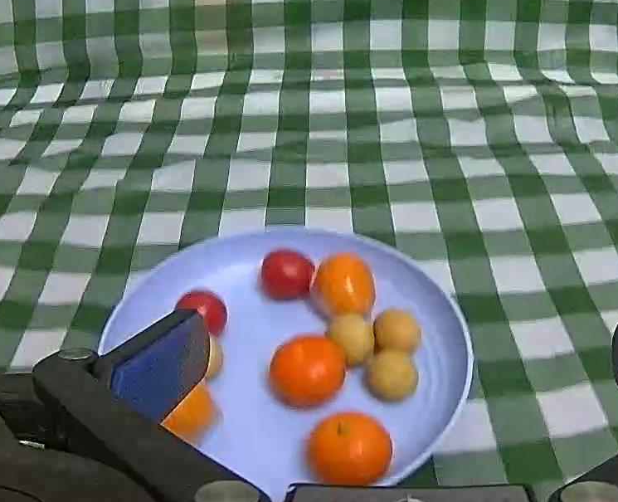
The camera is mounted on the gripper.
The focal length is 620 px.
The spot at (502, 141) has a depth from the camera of 0.516 m.
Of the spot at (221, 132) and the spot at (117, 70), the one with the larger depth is the spot at (117, 70).
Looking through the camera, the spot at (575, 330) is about 0.354 m away.
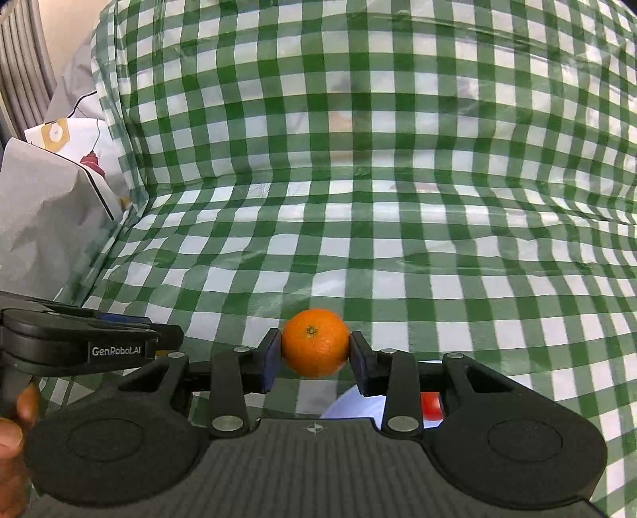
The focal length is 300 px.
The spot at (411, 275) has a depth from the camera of 0.305 m.
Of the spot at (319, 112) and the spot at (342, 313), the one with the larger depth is the spot at (319, 112).
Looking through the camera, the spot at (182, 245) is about 0.370 m away.
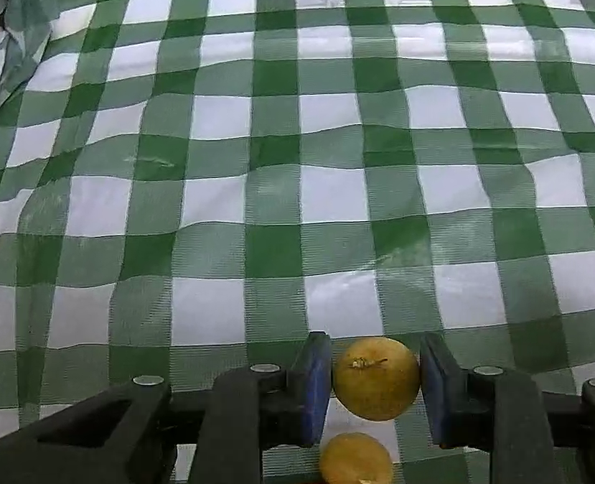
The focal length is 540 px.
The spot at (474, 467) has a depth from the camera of 0.208 m.
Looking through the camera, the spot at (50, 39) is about 0.345 m away.
